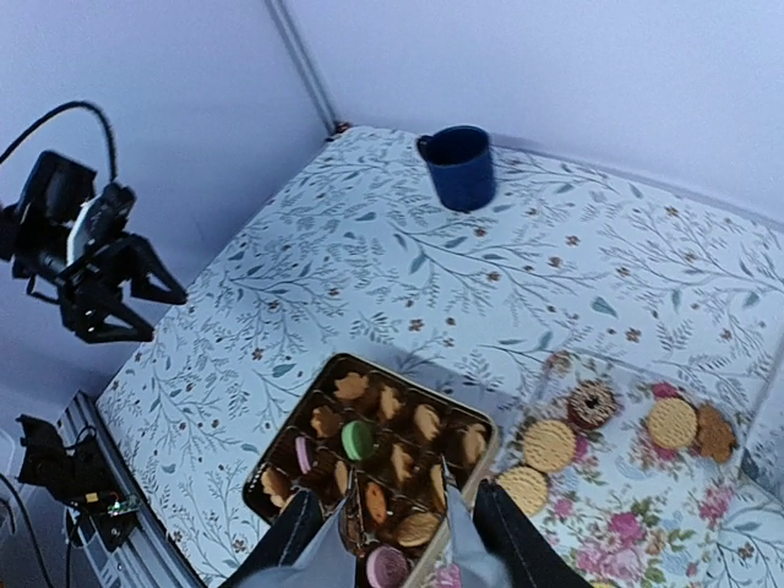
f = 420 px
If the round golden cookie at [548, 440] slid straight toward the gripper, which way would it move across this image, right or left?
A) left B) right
A
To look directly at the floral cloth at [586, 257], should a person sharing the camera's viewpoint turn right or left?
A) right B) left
A
